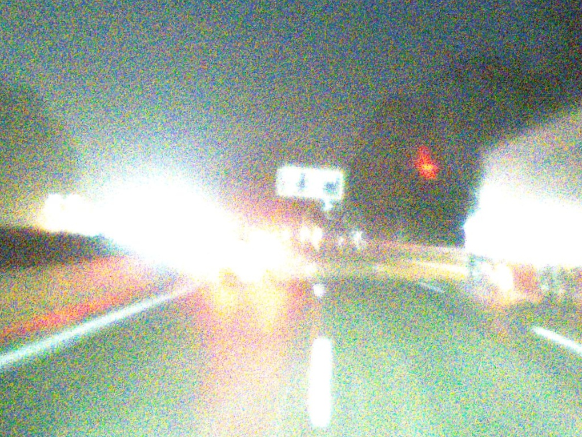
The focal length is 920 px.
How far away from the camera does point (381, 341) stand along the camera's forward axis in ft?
45.1

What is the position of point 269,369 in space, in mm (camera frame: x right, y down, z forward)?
(-244, 1683, 10872)

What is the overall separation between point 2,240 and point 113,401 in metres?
12.3

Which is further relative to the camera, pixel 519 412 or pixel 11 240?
pixel 11 240

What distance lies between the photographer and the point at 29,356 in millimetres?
12461

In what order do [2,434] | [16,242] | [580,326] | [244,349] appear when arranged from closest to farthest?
[2,434] < [244,349] < [580,326] < [16,242]

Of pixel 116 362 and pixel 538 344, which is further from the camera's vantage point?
pixel 538 344

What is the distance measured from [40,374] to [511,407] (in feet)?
17.5

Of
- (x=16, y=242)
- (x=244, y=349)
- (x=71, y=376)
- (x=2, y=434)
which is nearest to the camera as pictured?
(x=2, y=434)

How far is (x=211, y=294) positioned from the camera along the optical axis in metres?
27.8

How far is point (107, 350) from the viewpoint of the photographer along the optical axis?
12819mm

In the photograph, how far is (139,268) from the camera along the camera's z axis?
26.9 m

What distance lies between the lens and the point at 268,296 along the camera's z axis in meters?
27.9

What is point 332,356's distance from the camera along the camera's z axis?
12205mm

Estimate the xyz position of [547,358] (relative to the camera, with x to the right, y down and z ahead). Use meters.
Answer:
(3.36, 1.75, 11.83)

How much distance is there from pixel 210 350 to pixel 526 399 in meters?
5.35

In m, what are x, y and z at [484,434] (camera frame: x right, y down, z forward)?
(1.53, 1.64, 7.22)

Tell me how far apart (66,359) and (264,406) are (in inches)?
166

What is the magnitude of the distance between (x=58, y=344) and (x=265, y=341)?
300cm

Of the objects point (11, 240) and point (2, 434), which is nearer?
point (2, 434)

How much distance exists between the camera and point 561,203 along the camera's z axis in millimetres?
18875

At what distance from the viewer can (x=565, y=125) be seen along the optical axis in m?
18.5

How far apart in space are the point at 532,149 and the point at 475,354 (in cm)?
1038
